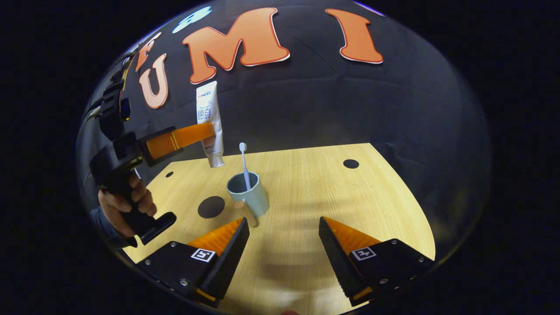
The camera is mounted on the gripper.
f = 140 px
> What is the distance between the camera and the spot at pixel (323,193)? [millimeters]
Approx. 337 mm
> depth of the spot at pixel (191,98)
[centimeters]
Approx. 42.4 cm
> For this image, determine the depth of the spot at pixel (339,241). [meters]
Approx. 0.088 m
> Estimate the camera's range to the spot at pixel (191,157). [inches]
Approx. 25.4 in
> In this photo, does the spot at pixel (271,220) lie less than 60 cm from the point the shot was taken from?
Yes
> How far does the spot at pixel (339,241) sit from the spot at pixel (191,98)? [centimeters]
Approx. 63.4 cm
